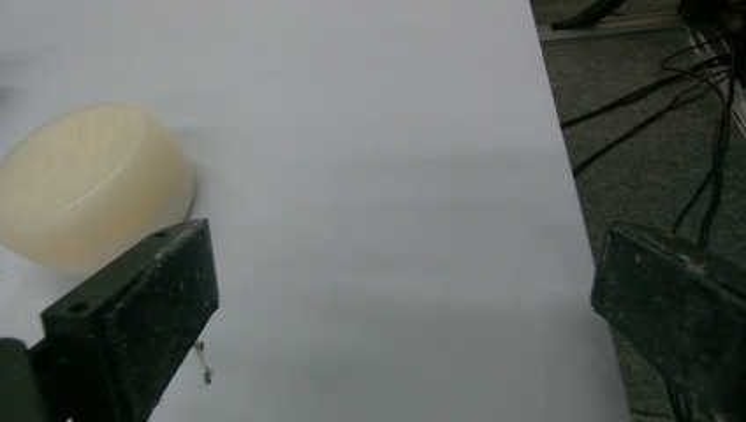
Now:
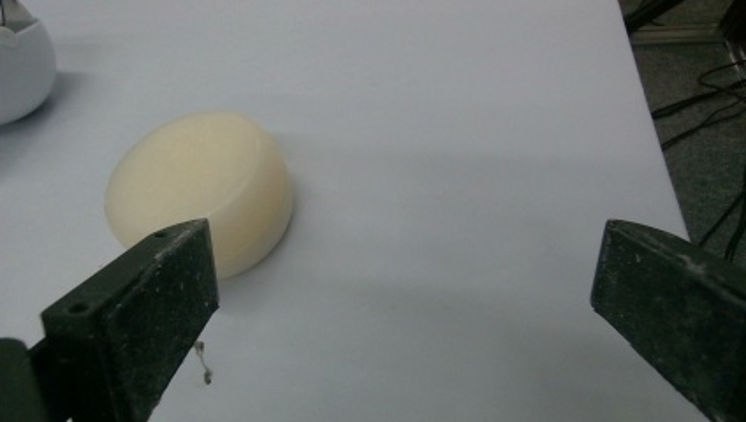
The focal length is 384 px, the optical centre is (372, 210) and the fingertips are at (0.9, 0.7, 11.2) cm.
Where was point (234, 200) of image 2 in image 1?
[106, 187]
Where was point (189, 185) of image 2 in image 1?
[62, 175]
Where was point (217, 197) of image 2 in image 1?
[87, 184]
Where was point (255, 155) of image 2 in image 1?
[136, 142]
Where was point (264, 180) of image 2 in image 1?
[144, 166]
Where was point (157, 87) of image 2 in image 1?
[76, 93]
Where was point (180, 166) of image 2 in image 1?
[57, 157]
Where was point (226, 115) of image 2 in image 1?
[112, 106]
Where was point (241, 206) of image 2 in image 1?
[115, 192]
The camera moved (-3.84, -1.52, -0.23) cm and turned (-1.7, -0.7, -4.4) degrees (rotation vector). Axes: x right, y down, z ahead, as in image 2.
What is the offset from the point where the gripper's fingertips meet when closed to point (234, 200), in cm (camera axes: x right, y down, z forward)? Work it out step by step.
Same point in image 1: (106, 187)
Lens distortion: small
With the camera's turn undone = (106, 187) rotated by (1.7, 0.7, 4.4) degrees = (115, 156)
Shift in x = 115 − 234 = -119 px
Pixels from centre = 115 − 372 = -257 px
Depth = (focal length × move right − pixels from centre × move ahead) ÷ shift = (384 × (-3.84) − (-257) × (-0.23)) ÷ (-119) = (-1474.56 − 59.11) ÷ (-119) = -1533.67 ÷ (-119) = 12.9 cm
Right of the camera = (x − centre x) × depth ÷ focal length = (234 − 372) × 12.9 ÷ 384 = -4.6 cm
Down from the camera = (y − centre y) × depth ÷ focal length = (200 − 210) × 12.9 ÷ 384 = -0.3 cm
Offset = (right, down, depth) − fingertips = (-4.6, -0.3, 12.9) − (0.9, 0.7, 11.2) = (-5.5, -1.0, 1.7) cm
Between the fingers? no
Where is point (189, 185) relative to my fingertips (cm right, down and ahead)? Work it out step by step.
Same point in image 1: (62, 175)
Lens distortion: small
With the camera's turn undone = (62, 175) rotated by (1.7, 0.7, 4.4) degrees = (72, 140)
Shift in x = 72 − 189 = -117 px
Pixels from centre = 72 − 372 = -300 px
Depth = (focal length × move right − pixels from centre × move ahead) ÷ shift = (384 × (-3.84) − (-300) × (-0.23)) ÷ (-117) = (-1474.56 − 69) ÷ (-117) = -1543.56 ÷ (-117) = 13.2 cm
Right of the camera = (x − centre x) × depth ÷ focal length = (189 − 372) × 13.2 ÷ 384 = -6.3 cm
Down from the camera = (y − centre y) × depth ÷ focal length = (185 − 210) × 13.2 ÷ 384 = -0.9 cm
Offset = (right, down, depth) − fingertips = (-6.3, -0.9, 13.2) − (0.9, 0.7, 11.2) = (-7.2, -1.6, 2.0) cm
Between the fingers? no
